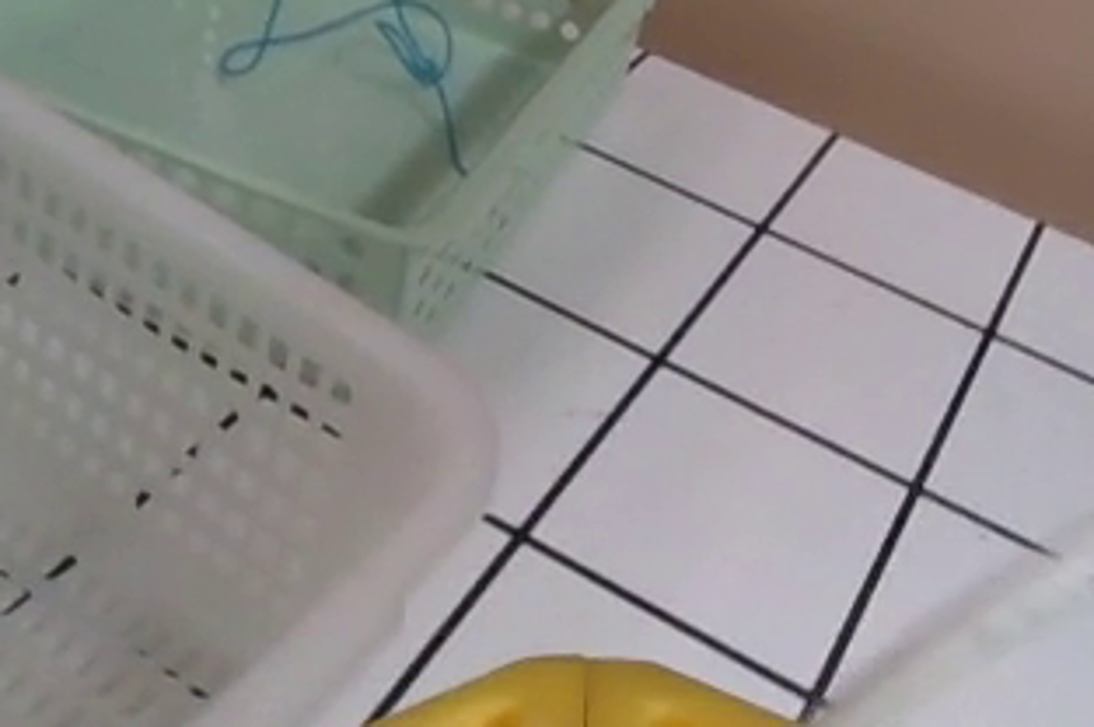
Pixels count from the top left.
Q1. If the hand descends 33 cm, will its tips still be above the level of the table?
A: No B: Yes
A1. A

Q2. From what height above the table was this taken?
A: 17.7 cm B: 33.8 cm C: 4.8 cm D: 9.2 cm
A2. B

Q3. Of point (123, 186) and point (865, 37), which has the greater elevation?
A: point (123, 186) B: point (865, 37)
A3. A

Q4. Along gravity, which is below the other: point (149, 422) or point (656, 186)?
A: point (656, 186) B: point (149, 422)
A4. A

